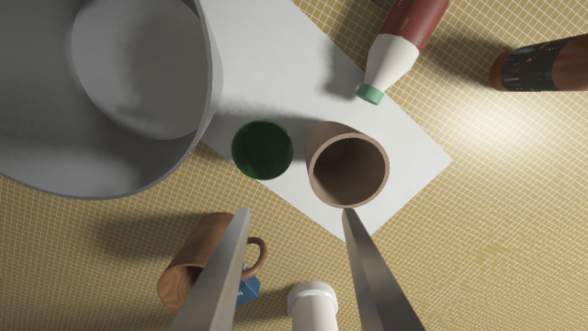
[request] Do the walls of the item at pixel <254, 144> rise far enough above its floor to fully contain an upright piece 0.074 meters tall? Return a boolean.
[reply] False
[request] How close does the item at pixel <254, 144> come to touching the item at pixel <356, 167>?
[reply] Around 0.013 meters
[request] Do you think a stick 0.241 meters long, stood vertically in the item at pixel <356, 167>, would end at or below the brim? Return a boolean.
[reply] False
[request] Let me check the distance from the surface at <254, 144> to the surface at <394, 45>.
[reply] Around 0.195 meters
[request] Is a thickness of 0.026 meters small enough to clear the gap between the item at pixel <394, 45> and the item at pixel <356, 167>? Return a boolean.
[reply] True
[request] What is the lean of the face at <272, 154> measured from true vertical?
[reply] Around 90°
